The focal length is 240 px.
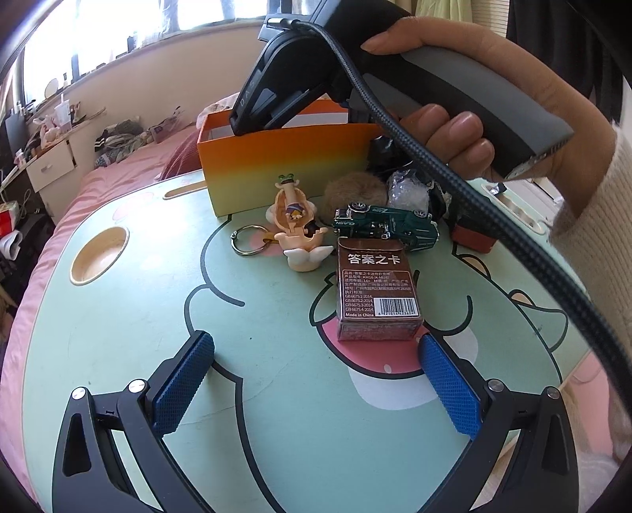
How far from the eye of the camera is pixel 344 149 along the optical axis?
178mm

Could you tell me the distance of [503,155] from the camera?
68 mm

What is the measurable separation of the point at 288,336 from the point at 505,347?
129 millimetres

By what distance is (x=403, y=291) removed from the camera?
0.112 meters

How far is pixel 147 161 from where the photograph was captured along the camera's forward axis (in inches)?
31.56

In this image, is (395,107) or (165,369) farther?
(395,107)

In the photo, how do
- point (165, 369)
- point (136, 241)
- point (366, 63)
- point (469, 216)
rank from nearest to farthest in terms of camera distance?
1. point (165, 369)
2. point (366, 63)
3. point (469, 216)
4. point (136, 241)

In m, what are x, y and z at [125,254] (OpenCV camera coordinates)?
(-0.159, -0.009, 0.158)

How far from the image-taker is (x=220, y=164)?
0.510ft

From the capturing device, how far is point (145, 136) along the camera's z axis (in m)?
0.922

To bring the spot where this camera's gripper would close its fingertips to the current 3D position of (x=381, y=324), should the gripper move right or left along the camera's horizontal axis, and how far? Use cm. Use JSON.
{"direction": "right", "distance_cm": 3.0}

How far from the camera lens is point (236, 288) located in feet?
0.453

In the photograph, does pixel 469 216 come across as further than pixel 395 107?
Yes

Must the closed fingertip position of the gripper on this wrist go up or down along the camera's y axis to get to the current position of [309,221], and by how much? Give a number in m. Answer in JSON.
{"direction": "up", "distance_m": 0.063}

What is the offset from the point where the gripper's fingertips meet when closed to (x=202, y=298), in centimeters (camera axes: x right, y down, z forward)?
(-6.6, -1.5, 0.2)

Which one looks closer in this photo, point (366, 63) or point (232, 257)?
point (366, 63)

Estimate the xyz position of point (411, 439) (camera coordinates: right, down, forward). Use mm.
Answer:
(42, 76, 79)

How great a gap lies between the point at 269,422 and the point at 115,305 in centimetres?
13.0

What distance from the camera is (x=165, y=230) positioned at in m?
0.178

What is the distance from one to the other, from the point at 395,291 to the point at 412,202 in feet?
0.227

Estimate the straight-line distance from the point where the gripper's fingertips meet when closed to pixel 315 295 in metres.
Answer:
0.018

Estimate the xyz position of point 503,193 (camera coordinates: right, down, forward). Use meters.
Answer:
(0.251, -0.095, 0.241)

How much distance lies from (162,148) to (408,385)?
1.241m

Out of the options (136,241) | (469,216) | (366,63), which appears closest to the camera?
(366,63)

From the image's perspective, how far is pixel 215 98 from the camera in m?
1.015

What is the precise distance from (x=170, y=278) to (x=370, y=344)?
0.429 feet
